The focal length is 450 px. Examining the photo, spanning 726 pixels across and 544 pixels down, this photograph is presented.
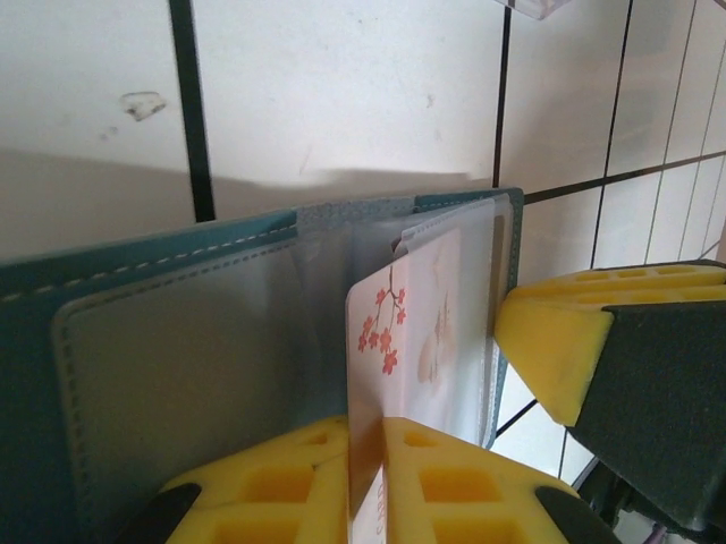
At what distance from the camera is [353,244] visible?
0.336 feet

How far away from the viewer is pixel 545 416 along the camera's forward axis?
22.8cm

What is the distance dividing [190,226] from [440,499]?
0.063 metres

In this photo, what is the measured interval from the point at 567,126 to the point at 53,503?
19.1 cm

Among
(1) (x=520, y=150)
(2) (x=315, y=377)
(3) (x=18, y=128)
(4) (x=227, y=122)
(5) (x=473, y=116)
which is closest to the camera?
(3) (x=18, y=128)

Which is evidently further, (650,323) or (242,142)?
(650,323)

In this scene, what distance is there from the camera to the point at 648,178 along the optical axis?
0.263m

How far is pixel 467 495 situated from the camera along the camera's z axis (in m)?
0.071

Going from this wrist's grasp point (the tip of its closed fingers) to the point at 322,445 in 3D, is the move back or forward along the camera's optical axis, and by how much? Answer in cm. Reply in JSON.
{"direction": "back", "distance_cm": 1.8}

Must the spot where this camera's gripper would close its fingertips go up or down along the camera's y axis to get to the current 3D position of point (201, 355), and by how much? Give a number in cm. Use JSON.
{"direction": "up", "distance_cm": 2.0}

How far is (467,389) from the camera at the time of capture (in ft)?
0.468

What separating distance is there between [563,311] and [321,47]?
8.9cm

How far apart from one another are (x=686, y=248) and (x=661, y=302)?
1.108 ft

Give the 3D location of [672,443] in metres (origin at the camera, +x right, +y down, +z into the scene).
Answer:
(0.074, 0.040, 0.106)

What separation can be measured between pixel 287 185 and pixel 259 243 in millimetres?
17

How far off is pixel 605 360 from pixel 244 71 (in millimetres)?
105

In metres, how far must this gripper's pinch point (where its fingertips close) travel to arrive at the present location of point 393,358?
0.018

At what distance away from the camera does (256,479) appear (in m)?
0.070

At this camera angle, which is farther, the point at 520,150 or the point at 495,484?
the point at 520,150

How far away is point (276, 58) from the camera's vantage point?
8.5 cm

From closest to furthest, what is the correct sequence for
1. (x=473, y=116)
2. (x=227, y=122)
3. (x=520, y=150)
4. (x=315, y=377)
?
(x=227, y=122)
(x=315, y=377)
(x=473, y=116)
(x=520, y=150)

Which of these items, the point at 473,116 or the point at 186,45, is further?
the point at 473,116

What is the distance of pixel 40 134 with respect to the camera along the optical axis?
63mm

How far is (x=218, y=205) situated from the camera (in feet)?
0.273

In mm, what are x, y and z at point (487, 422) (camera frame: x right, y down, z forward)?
(47, 55, 167)

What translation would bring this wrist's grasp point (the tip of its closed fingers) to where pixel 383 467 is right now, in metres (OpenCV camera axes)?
(0.003, 0.004, -0.006)

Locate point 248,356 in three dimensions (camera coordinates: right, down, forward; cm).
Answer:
(-2.1, 1.5, 8.5)
